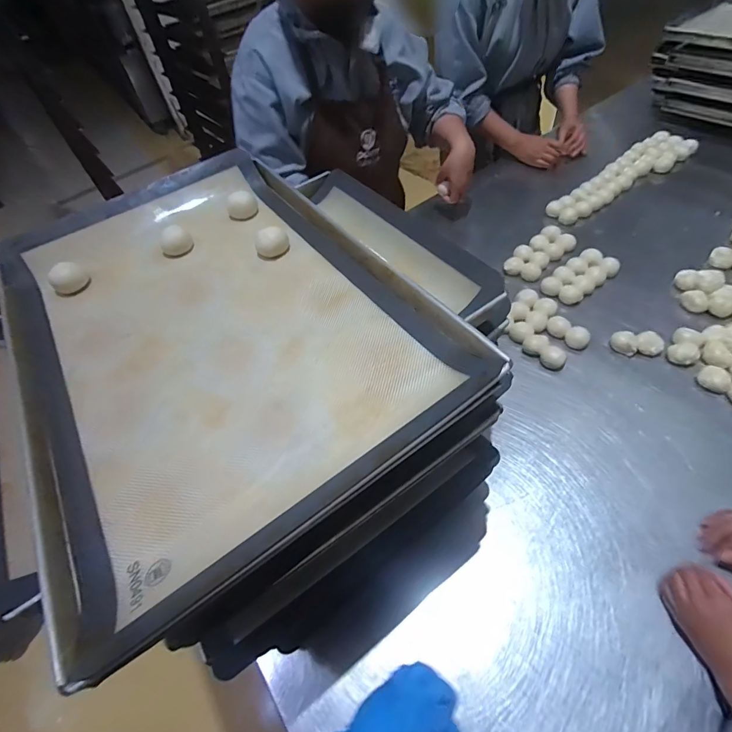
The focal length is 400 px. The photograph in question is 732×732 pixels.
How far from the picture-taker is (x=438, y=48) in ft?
3.476

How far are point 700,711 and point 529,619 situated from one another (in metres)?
0.181

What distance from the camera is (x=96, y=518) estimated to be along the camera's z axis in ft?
1.105

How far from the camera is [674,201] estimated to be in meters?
1.015

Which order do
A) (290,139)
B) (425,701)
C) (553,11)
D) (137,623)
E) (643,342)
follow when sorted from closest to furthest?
1. (137,623)
2. (425,701)
3. (643,342)
4. (290,139)
5. (553,11)

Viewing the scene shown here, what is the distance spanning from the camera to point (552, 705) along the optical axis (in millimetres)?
484

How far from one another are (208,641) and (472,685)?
1.091 feet

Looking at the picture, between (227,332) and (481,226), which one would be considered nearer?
(227,332)

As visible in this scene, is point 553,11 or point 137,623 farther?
point 553,11

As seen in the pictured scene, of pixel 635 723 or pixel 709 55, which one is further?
pixel 709 55

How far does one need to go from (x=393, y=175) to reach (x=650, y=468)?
84.8 centimetres

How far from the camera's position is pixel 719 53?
3.481ft

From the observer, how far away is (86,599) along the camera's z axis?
294mm

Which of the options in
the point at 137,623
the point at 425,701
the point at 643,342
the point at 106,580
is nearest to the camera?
the point at 137,623

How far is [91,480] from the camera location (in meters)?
0.357

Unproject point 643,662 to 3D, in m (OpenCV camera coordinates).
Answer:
(0.329, 0.352, 0.499)

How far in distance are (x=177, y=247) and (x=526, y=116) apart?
1.291 m

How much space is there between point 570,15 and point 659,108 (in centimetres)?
41.6

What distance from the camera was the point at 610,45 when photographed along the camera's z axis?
1963mm

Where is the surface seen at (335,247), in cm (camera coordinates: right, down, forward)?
(-4.0, -15.1, 50.2)

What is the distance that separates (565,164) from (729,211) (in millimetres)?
414

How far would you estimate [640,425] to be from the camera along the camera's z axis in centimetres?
67.6

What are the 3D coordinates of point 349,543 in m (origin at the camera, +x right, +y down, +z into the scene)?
(-0.017, 0.184, 0.425)
